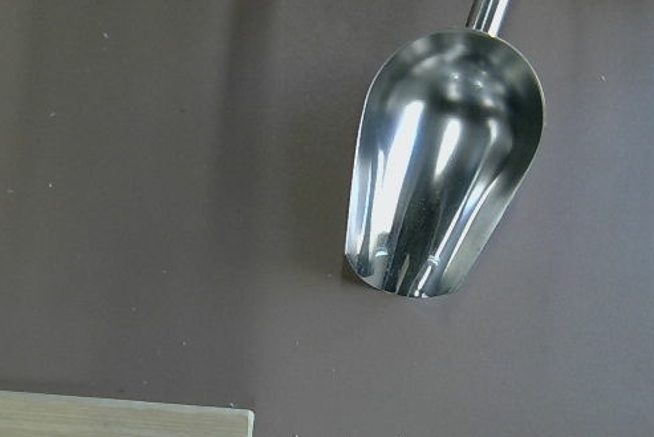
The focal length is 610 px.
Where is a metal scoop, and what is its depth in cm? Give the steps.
Location: (455, 104)
Edge pixels: (364, 111), (536, 145)
Size in the image = √((536 − 364)² + (145 − 111)²) = 175 px
Physical size ≈ 9.3 cm
Depth = focal length × physical size / size in the image = 610 × 9.3 / 175 = 32.4 cm
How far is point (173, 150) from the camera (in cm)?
36.6
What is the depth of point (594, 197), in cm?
36.6
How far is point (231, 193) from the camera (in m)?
0.366
